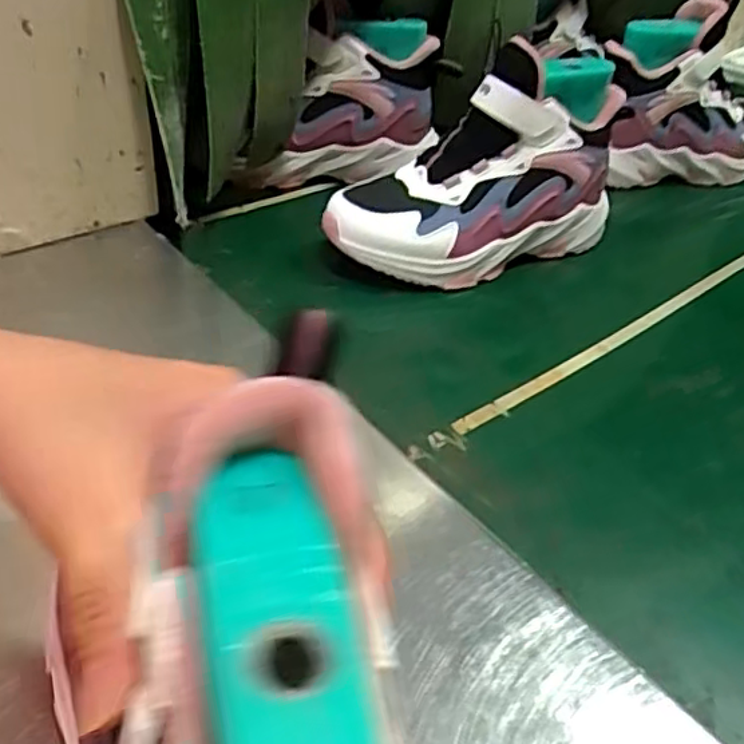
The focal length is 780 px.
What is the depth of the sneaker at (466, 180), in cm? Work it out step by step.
Edge pixels: (395, 279), (616, 86)
Actual span across the line of sight ≈ 23.0 cm
Apparent span = √((616 - 395)² + (279 - 86)²) = 293 px
Depth = focal length × actual span / apparent span = 780 × 23.0 / 293 = 61.2 cm
